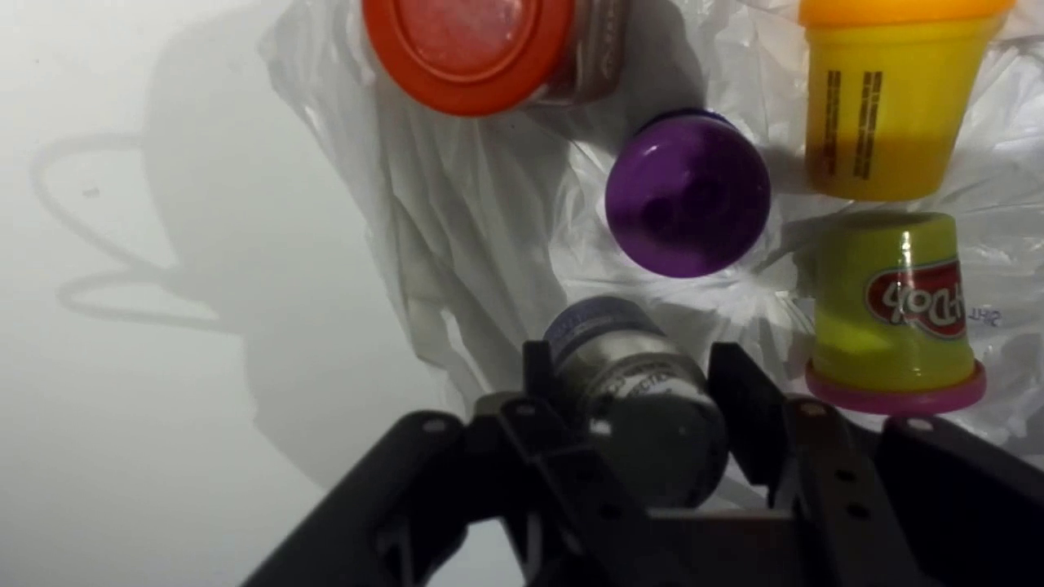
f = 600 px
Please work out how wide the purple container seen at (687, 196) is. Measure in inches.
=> About 1.8 inches.
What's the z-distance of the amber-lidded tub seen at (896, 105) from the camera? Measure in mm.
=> About 159 millimetres.
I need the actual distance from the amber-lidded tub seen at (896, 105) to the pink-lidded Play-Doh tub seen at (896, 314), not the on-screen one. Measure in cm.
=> About 6.3 centimetres.
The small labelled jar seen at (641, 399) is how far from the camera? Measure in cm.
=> About 13.6 centimetres.
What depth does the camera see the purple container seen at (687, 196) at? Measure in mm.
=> About 167 millimetres.
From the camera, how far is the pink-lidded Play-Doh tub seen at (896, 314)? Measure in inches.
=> About 7.2 inches.
